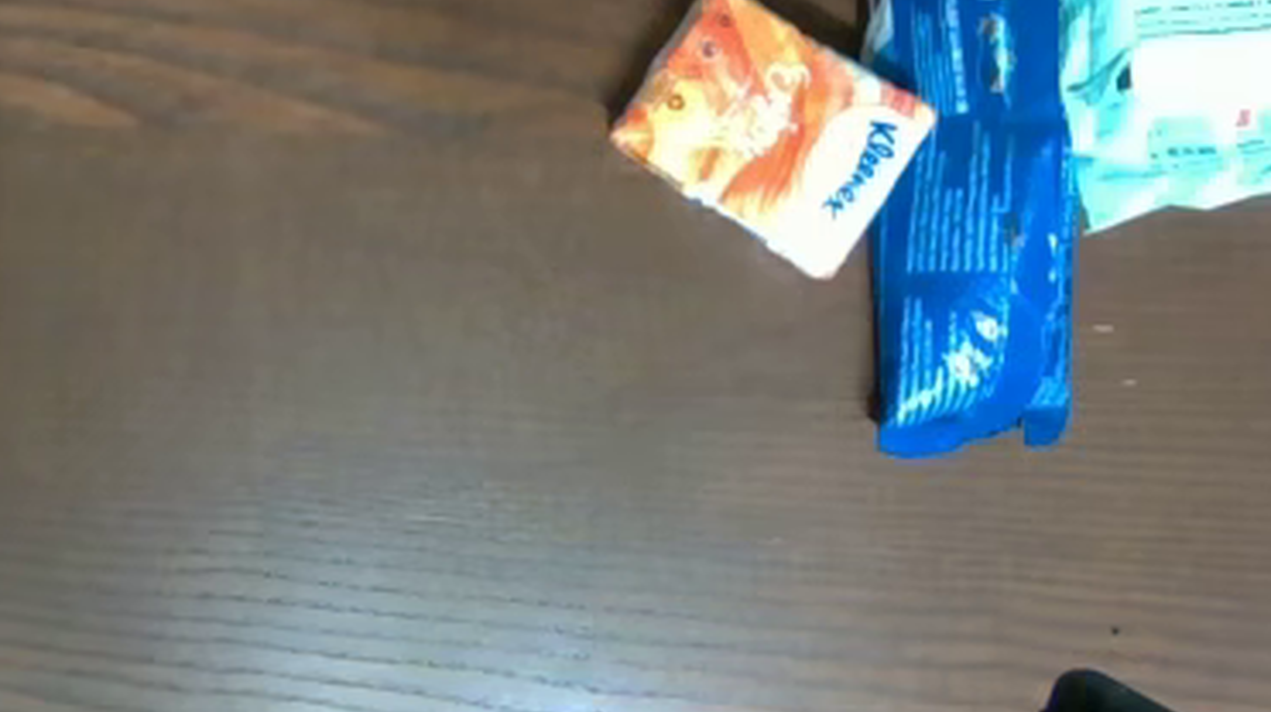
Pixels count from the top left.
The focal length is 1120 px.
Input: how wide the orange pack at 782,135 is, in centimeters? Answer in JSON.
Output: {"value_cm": 4.9}
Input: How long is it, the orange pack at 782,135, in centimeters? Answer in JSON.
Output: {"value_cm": 7.2}
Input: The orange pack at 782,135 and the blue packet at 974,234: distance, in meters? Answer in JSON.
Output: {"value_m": 0.058}
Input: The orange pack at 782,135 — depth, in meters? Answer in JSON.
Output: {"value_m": 0.298}
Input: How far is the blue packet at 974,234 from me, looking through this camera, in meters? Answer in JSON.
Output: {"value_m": 0.297}
